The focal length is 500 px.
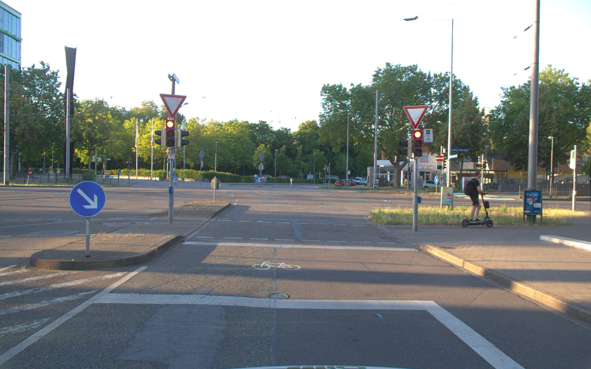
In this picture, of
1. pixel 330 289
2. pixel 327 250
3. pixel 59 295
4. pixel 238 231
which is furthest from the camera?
pixel 238 231

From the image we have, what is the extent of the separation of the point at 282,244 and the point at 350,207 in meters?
15.2

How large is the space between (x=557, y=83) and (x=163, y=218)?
6801 centimetres

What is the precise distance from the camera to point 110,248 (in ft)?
29.5

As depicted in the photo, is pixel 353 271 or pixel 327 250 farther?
pixel 327 250

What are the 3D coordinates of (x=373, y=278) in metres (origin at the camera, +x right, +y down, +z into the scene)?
(1.17, 1.47, 7.92)

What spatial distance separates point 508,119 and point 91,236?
2646 inches

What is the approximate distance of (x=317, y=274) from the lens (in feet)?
26.5

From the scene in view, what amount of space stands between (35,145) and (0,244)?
5872 centimetres

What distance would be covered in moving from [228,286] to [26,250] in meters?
5.66

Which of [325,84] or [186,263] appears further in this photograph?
[325,84]

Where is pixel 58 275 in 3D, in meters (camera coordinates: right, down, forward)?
(-3.76, 1.38, 7.70)

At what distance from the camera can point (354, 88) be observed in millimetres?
69542

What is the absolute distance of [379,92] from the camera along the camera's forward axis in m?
66.1

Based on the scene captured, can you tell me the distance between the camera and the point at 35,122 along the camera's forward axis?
64.2m

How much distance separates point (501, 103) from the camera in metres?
74.5

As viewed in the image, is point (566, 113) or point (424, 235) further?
point (566, 113)

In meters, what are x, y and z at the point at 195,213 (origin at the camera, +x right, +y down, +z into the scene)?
(-3.84, 1.14, 18.29)

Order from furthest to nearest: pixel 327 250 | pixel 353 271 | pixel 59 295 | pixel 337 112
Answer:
1. pixel 337 112
2. pixel 327 250
3. pixel 353 271
4. pixel 59 295

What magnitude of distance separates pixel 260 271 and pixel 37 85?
76851 millimetres

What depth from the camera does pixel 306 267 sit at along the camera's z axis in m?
8.80

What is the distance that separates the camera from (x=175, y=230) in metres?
13.9

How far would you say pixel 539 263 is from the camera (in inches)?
352
